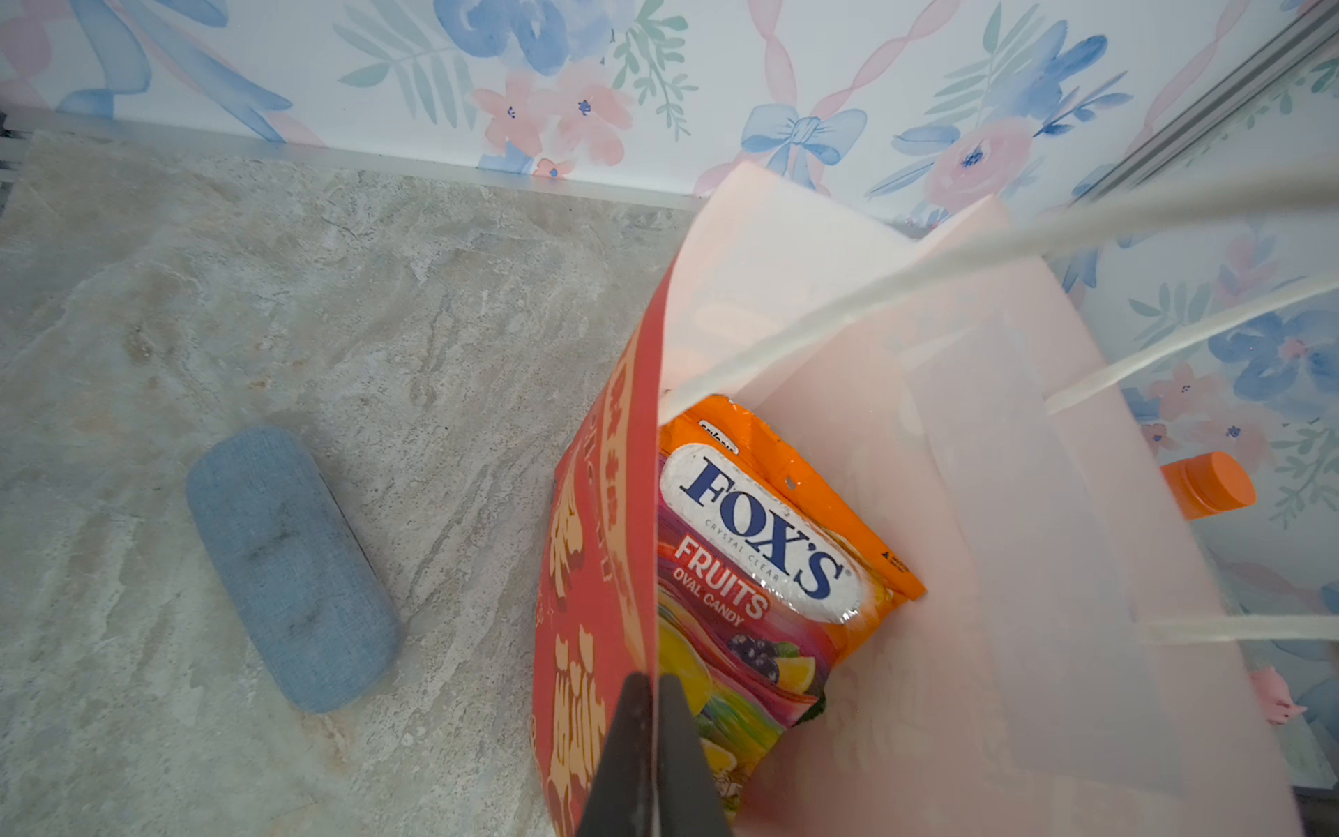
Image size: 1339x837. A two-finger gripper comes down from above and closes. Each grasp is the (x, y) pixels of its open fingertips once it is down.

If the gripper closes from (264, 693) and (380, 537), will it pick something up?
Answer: Yes

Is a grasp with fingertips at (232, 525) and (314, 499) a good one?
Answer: No

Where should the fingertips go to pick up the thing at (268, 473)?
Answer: [[220, 613], [375, 525]]

